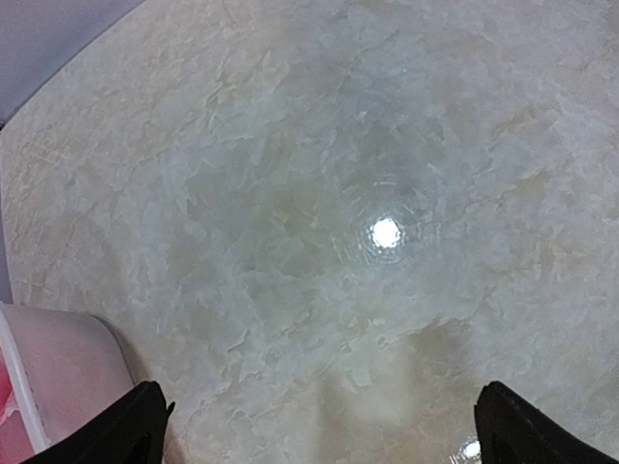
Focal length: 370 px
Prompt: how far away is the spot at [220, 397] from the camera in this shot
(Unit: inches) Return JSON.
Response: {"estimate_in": 11.6}

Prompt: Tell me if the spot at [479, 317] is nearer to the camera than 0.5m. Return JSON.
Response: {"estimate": true}

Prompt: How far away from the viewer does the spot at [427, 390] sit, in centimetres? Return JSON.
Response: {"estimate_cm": 25.4}

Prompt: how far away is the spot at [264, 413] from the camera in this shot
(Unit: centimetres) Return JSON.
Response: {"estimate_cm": 28.3}

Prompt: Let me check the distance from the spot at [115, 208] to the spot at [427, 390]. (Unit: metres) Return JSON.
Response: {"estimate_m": 0.335}

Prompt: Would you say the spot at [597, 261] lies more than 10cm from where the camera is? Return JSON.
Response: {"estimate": true}

